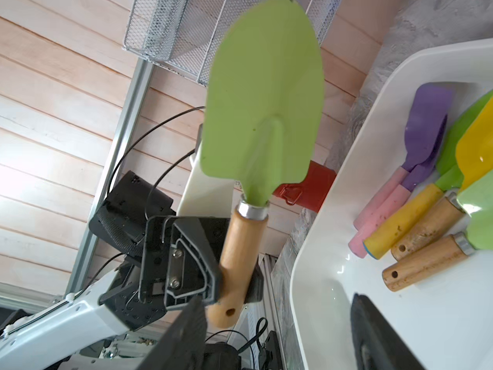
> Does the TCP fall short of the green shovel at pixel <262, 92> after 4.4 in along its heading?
no
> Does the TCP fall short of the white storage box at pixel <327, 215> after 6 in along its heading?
yes
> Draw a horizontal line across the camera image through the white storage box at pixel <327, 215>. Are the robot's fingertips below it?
yes
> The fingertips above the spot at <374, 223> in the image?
no
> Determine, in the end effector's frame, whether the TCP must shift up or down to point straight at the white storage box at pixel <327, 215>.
down
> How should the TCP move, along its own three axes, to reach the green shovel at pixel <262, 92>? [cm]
left by 1.1 / up by 5.9 / forward by 6.5
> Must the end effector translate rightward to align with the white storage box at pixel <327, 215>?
yes
